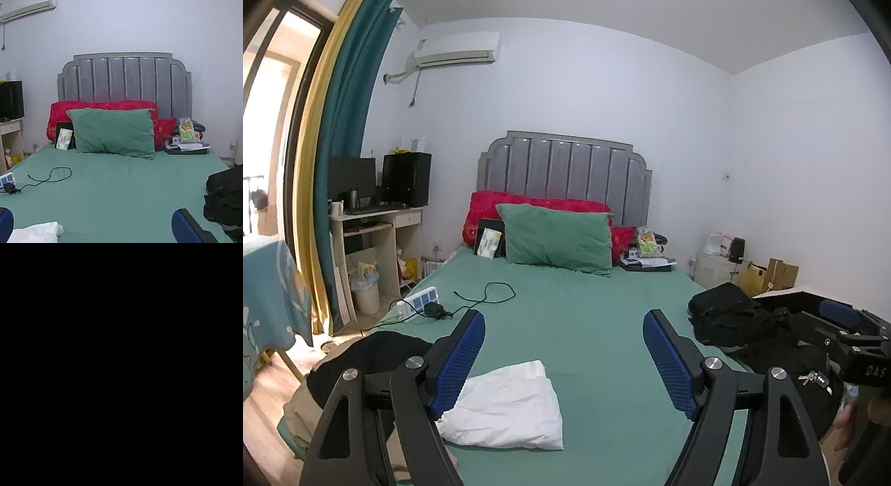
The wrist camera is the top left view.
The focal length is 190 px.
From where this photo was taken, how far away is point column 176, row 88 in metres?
It's roughly 1.94 meters from the lens.
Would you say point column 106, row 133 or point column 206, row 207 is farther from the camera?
Point column 106, row 133, it's more distant.
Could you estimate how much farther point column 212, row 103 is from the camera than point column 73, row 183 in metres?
1.07 meters more distance.
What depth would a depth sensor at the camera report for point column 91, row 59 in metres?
That's 1.96 meters.
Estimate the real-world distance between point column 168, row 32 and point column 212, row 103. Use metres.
Looks like 0.90 meters.
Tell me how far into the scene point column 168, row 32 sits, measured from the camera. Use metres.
Close to 1.91 meters.
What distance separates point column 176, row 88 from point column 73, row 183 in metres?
They're about 1.48 meters apart.
